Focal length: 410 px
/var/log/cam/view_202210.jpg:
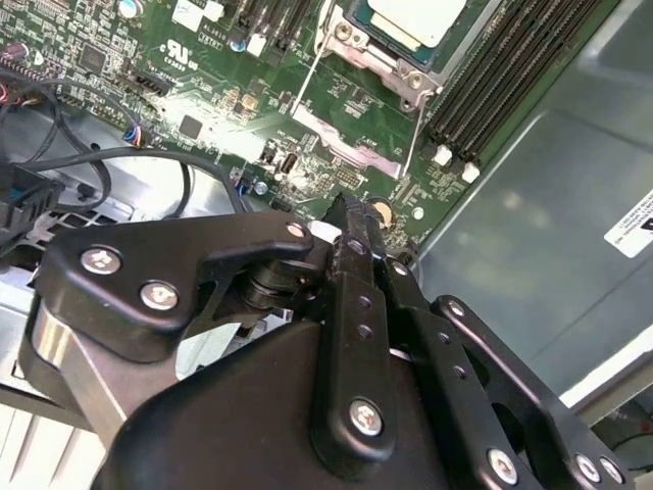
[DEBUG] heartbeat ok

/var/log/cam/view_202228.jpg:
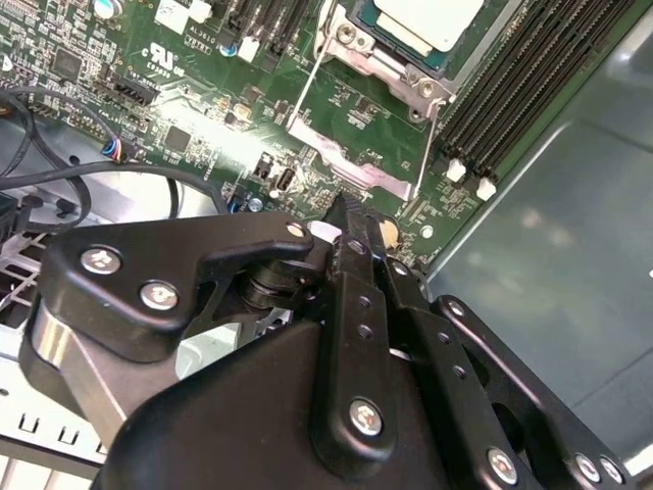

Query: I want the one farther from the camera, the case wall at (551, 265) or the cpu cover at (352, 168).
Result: cpu cover
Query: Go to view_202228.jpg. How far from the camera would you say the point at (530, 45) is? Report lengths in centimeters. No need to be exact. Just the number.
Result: 19
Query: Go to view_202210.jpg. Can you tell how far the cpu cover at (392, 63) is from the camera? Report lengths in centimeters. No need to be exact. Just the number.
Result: 21
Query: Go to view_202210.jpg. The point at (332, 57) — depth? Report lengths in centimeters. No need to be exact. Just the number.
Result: 21
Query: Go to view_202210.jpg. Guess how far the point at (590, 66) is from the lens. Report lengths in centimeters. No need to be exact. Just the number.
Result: 21
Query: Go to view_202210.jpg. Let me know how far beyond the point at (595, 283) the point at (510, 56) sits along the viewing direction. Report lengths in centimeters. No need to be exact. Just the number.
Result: 6
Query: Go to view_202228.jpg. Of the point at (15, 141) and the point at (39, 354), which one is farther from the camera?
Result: point at (15, 141)
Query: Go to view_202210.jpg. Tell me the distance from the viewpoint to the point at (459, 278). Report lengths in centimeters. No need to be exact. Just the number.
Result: 22
